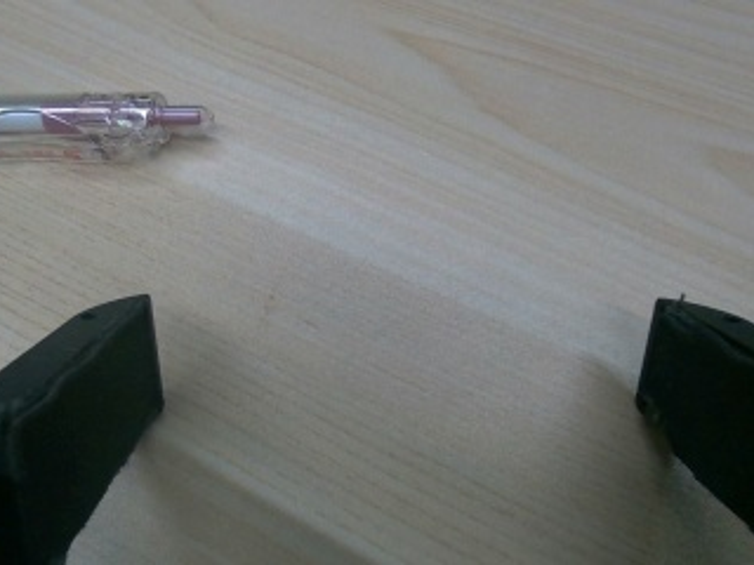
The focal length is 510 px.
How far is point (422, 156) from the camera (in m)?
0.124
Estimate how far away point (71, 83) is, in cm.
13.6
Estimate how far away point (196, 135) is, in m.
0.127
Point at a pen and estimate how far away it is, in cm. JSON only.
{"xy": [97, 128], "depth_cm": 11.7}
